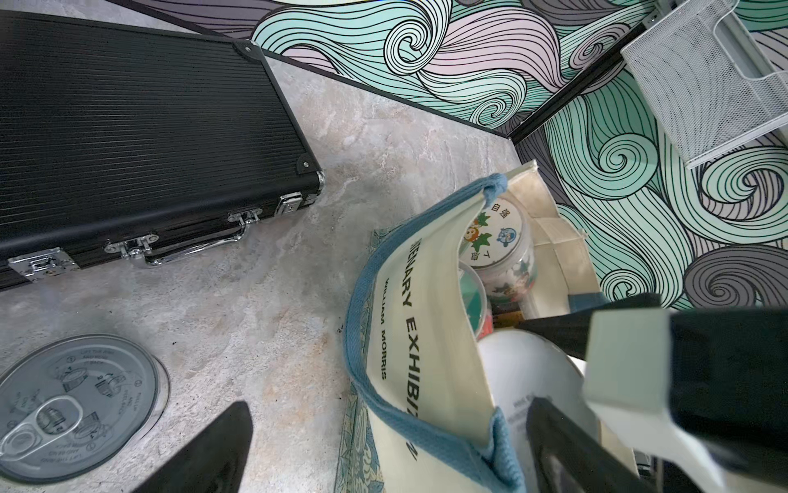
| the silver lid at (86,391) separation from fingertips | 0.199 metres |
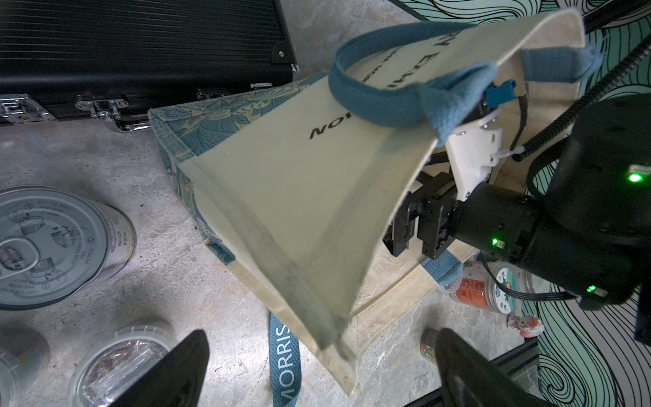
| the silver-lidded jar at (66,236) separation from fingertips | 0.185 metres |
